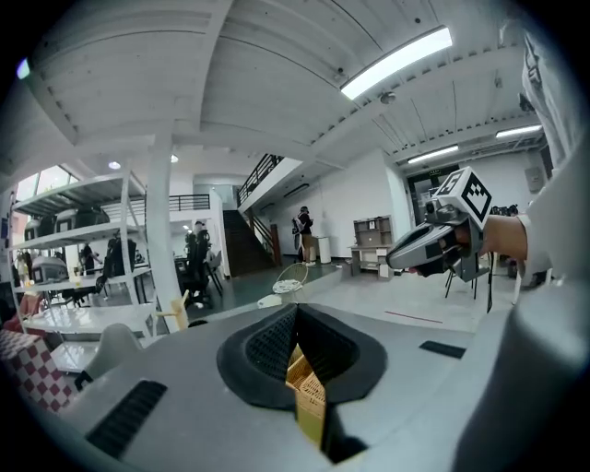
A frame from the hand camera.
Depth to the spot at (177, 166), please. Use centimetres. around 457cm
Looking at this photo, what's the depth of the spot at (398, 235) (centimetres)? around 259cm
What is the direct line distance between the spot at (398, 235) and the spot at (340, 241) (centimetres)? around 149cm
